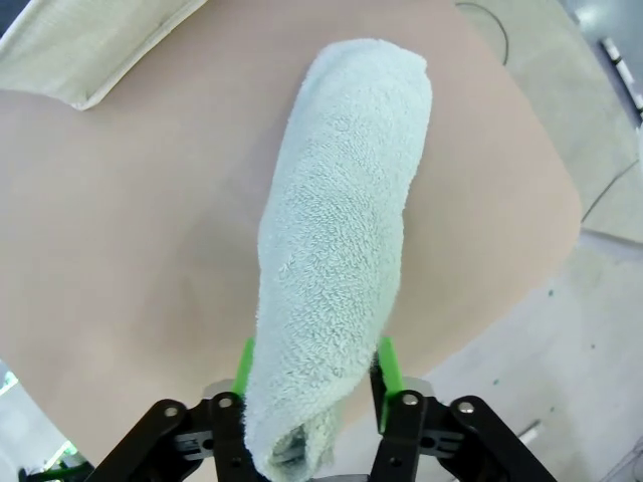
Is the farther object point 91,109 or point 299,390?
point 91,109

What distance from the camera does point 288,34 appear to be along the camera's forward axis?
0.812ft

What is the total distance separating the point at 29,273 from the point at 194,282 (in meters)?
0.19

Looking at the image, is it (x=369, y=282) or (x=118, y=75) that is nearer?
(x=369, y=282)

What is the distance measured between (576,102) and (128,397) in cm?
159.7

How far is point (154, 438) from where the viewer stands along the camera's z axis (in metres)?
0.08

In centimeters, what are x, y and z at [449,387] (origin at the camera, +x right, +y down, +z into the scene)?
(50.5, 54.3, 131.6)

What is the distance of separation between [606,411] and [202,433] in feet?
7.18

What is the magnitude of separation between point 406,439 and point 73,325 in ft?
1.09

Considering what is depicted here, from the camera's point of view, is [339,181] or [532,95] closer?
[339,181]

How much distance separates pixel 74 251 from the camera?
0.909 feet

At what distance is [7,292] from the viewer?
11.19 inches

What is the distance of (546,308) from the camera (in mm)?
1259

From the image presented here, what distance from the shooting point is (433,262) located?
0.28 metres

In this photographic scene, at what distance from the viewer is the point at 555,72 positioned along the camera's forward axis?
42.41 inches

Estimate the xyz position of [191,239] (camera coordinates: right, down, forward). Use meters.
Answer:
(-0.103, -0.008, 0.277)

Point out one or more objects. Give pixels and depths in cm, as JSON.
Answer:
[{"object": "brown table", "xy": [122, 252], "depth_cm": 27.8}, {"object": "grey-green towel", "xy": [342, 231], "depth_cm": 12.2}]

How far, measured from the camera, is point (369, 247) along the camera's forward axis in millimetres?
122
